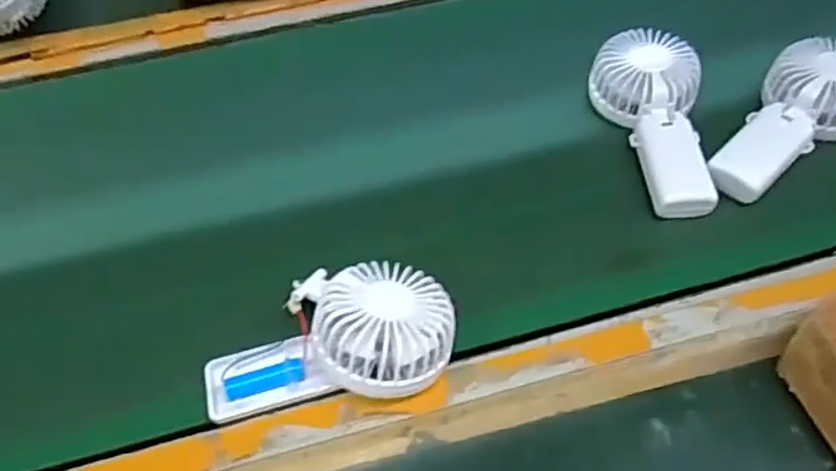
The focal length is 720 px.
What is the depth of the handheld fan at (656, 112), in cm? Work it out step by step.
Edge pixels: (637, 28), (663, 218)
Physical span ≈ 15.2 cm
Apparent span = √((663 − 637)² + (218 − 28)²) = 192 px
Depth = focal length × physical span ÷ apparent span = 720 × 15.2 ÷ 192 = 57.0 cm
